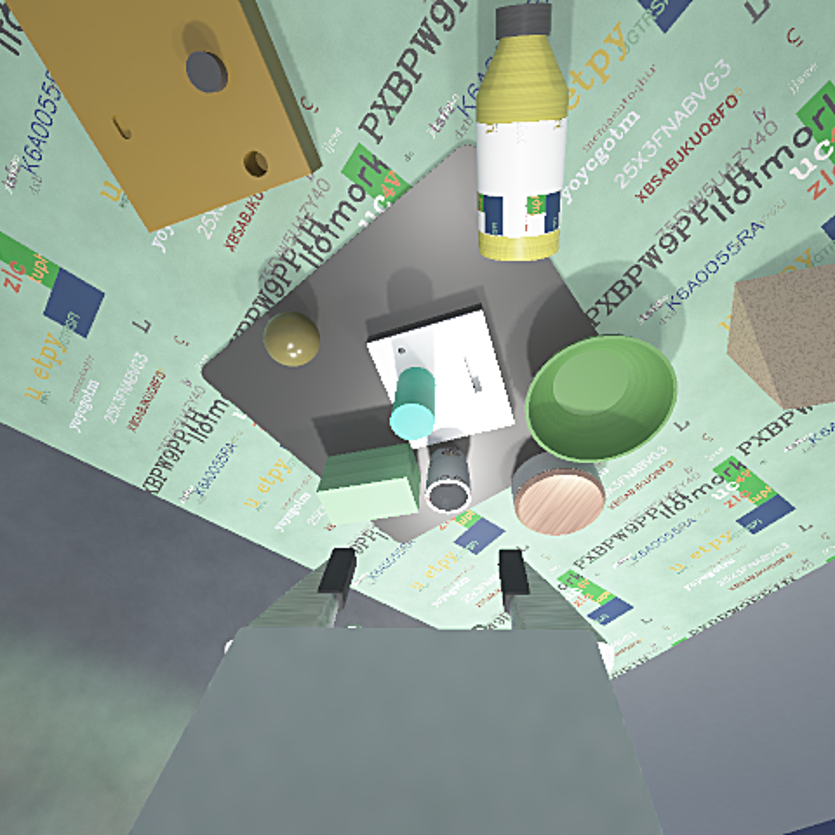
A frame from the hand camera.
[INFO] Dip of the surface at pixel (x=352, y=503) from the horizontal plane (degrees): 0
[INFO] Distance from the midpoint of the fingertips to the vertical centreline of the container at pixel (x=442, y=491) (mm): 154
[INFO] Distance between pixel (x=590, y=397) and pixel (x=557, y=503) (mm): 103
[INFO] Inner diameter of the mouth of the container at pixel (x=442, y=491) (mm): 34
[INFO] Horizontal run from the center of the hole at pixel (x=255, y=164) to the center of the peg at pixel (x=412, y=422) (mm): 191
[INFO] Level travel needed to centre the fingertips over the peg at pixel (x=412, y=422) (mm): 63
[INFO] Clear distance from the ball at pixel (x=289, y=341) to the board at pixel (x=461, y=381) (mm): 35
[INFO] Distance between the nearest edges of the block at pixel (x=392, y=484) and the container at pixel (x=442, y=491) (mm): 10
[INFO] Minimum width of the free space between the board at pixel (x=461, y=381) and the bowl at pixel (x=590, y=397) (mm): 18
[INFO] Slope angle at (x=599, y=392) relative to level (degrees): 0
